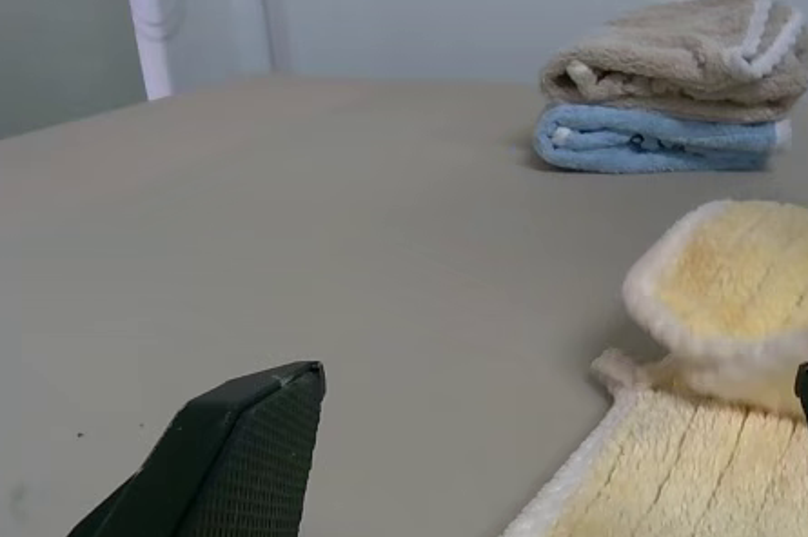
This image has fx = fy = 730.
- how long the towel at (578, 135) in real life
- ~5.8 inches.
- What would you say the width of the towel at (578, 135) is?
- ~1.4 inches.
